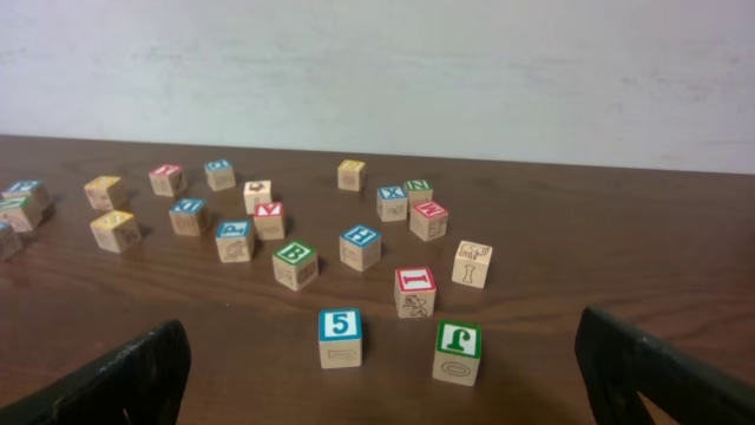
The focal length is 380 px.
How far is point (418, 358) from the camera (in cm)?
28.8
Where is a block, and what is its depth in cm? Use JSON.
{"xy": [339, 320], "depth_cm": 27.9}
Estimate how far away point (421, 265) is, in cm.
38.3
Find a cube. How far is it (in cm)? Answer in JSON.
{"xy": [360, 237], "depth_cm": 37.0}
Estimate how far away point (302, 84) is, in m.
0.577
